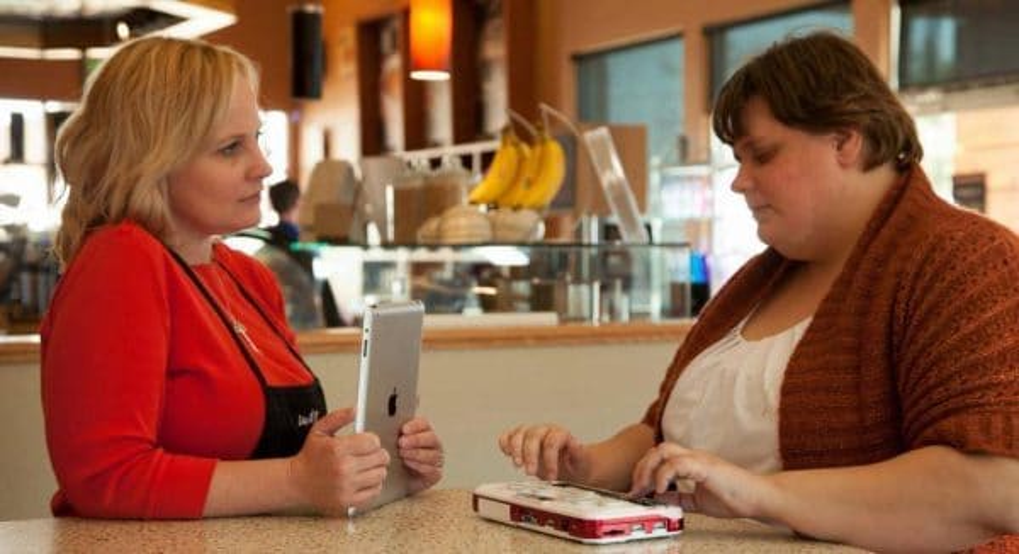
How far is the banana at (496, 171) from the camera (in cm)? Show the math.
Edges: (512, 129), (471, 203)
Real size ≈ 25.6 cm
Size in the image = √((512 - 471)² + (203 - 129)²) = 85 px
Focal length ≈ 1440 px
Depth = focal length · real size / size in the image = 1440 · 25.6 / 85 = 433.7 cm
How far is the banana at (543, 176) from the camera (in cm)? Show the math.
Edges: (557, 139), (532, 209)
Real size ≈ 22.3 cm
Size in the image = √((557 - 532)² + (209 - 139)²) = 74 px
Depth = focal length · real size / size in the image = 1440 · 22.3 / 74 = 433.9 cm
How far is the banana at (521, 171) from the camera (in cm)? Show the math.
Edges: (532, 143), (508, 208)
Real size ≈ 20.5 cm
Size in the image = √((532 - 508)² + (208 - 143)²) = 69 px
Depth = focal length · real size / size in the image = 1440 · 20.5 / 69 = 427.8 cm
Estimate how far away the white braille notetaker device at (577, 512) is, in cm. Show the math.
Edges: (473, 492), (679, 534)
Real size ≈ 23.1 cm
Size in the image = √((679 - 473)² + (534 - 492)²) = 210 px
Depth = focal length · real size / size in the image = 1440 · 23.1 / 210 = 158.4 cm
